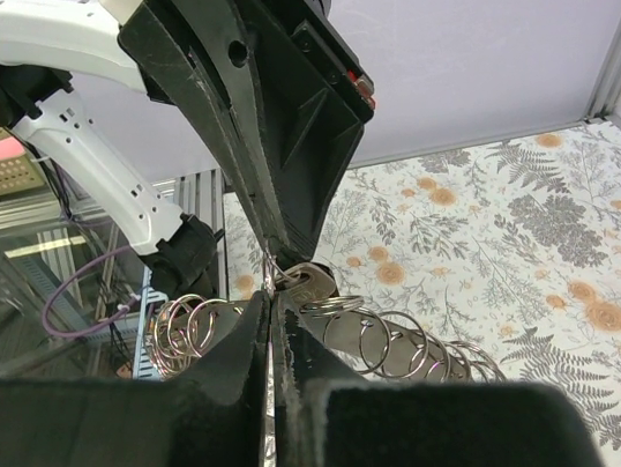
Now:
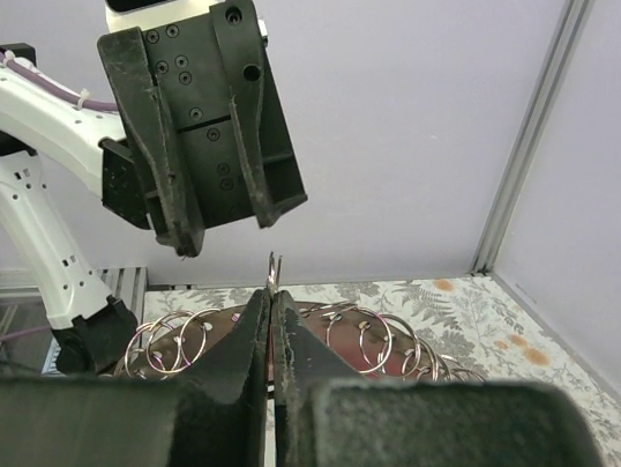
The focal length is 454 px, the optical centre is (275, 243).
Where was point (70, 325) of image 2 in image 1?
[155, 250]
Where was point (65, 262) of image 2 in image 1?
[133, 193]
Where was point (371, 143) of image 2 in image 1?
out of view
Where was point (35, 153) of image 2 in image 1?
[70, 87]
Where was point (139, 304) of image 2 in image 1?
[218, 208]
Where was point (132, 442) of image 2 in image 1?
on the gripper
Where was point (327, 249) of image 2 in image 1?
[407, 118]
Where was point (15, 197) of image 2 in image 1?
[68, 140]
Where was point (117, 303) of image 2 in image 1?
[190, 219]
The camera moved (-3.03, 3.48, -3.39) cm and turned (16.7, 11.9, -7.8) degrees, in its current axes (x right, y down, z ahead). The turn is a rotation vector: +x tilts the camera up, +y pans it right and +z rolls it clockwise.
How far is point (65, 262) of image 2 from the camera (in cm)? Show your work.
In image 1: (133, 193)
Lens distortion: small
Corrected for the turn = (133, 193) rotated by (-16.7, -11.9, 7.8) degrees = (19, 300)
Disparity in x = 19 − 65 = -46 px
Pixels from centre = 19 − 275 = -256 px
Depth = (focal length × move right − pixels from centre × move ahead) ÷ disparity = (454 × (-3.03) − (-256) × (-3.39)) ÷ (-46) = (-1375.62 − 867.84) ÷ (-46) = -2243.46 ÷ (-46) = 48.8 cm
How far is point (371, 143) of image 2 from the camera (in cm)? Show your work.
In image 1: out of view, so can't triangulate
Depth by eye ≈ 82.4 cm
